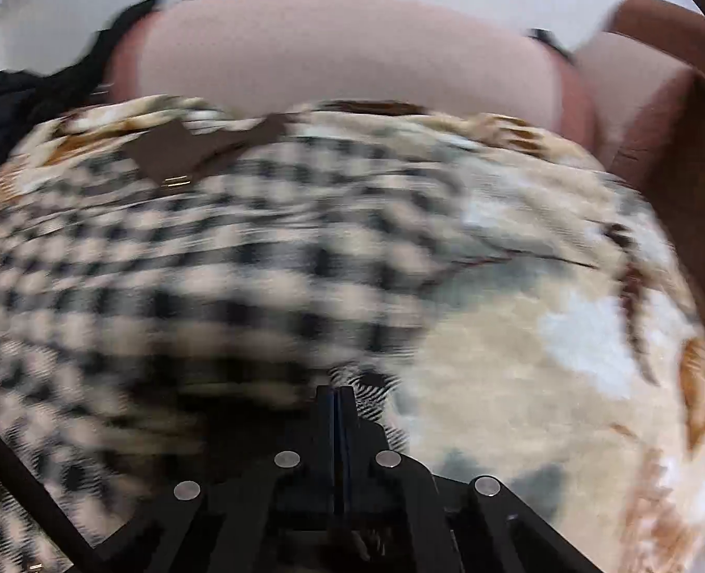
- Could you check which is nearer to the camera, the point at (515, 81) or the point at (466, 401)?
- The point at (466, 401).
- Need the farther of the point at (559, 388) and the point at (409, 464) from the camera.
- The point at (559, 388).
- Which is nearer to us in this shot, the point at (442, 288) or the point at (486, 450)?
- The point at (486, 450).
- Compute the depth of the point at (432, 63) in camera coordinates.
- 337 millimeters.
